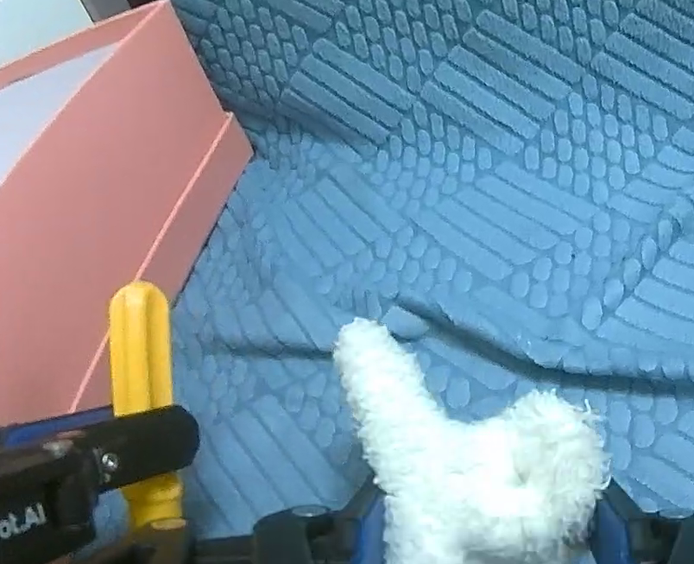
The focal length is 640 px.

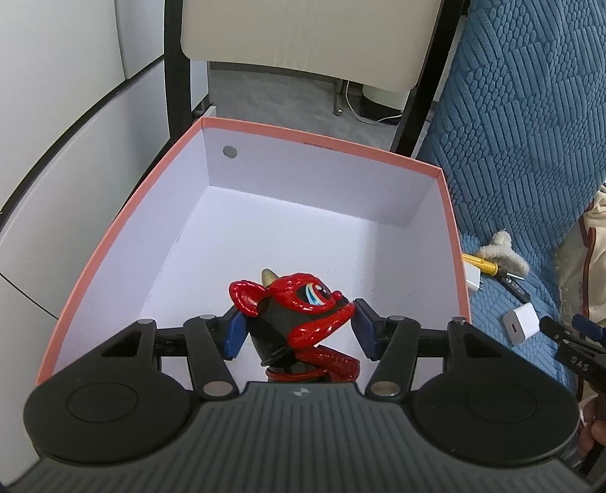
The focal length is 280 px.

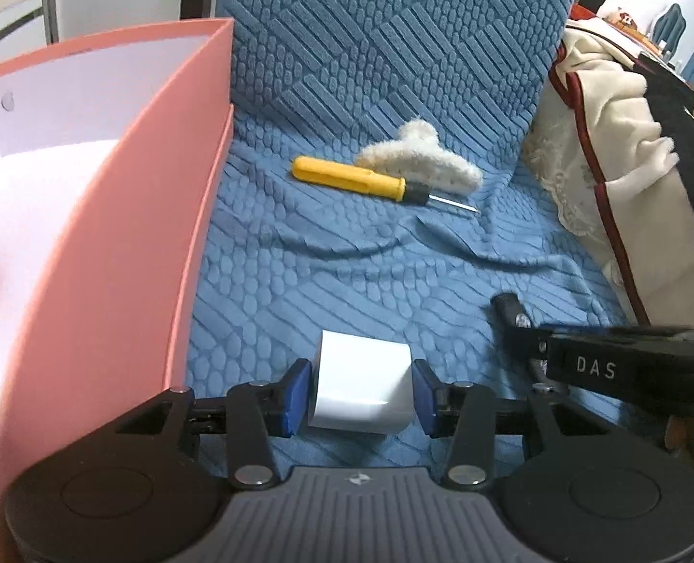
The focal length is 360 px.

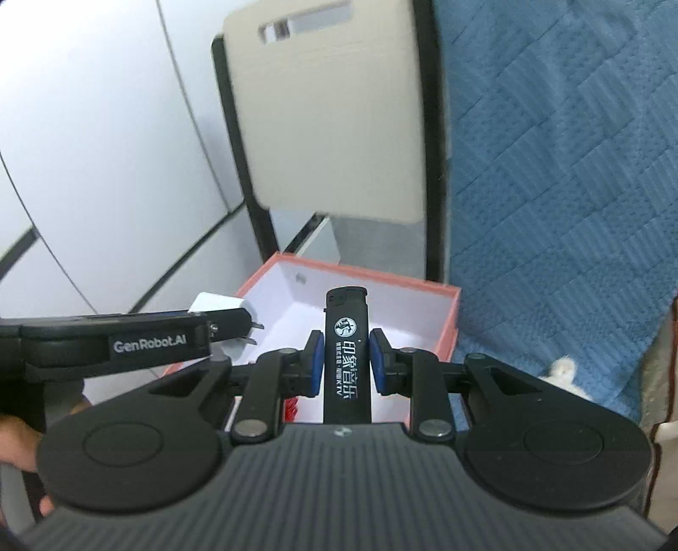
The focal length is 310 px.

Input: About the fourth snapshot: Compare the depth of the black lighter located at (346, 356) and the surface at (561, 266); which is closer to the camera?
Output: black lighter located at (346, 356)
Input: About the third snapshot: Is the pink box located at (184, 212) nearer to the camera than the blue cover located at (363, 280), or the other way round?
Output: pink box
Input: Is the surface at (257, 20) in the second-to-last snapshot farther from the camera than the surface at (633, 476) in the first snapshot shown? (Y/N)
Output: Y
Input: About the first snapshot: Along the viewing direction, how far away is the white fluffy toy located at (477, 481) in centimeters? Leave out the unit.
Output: 12.2
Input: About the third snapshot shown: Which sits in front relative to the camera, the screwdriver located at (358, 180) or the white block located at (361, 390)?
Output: white block
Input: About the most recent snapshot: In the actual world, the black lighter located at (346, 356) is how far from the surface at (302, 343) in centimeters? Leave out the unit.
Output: 38.7
